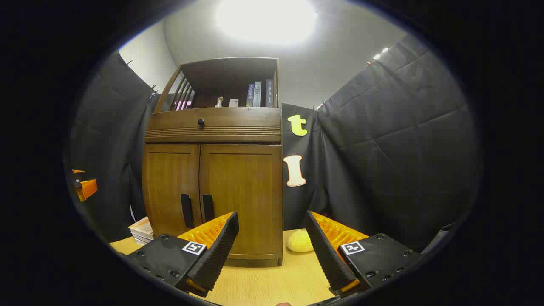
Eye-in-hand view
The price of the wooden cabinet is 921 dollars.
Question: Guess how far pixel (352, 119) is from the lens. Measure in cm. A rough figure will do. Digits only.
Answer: 87

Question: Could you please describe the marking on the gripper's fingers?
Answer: Each finger has a square black-and-white tag on it.

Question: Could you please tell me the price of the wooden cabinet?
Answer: 921 dollars

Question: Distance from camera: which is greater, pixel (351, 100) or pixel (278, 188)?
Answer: pixel (351, 100)

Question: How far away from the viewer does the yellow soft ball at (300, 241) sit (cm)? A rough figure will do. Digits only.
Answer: 55

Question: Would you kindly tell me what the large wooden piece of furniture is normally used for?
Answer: It is normally used for storing and displaying things.

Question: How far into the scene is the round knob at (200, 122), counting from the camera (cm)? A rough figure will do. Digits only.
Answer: 41

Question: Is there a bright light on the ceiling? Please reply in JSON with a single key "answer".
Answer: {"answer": "yes"}

